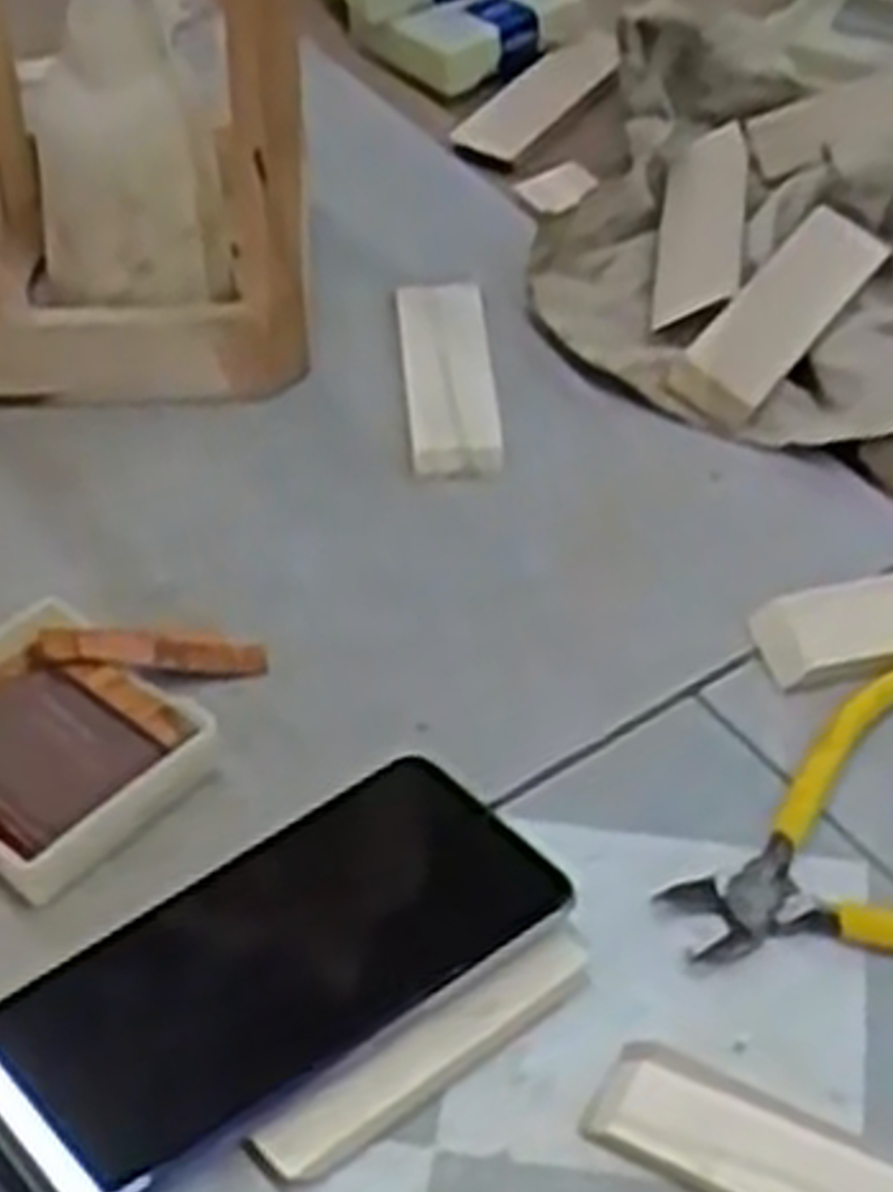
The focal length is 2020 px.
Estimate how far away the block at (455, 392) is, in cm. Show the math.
Opposite edges: (438, 284), (459, 476)
Real size: about 6.6 cm
Size in the image = sqrt((459 - 438)^2 + (476 - 284)^2) = 193 px
Distance from the camera = focal length * real size / size in the image = 2020 * 6.6 / 193 = 69.1 cm
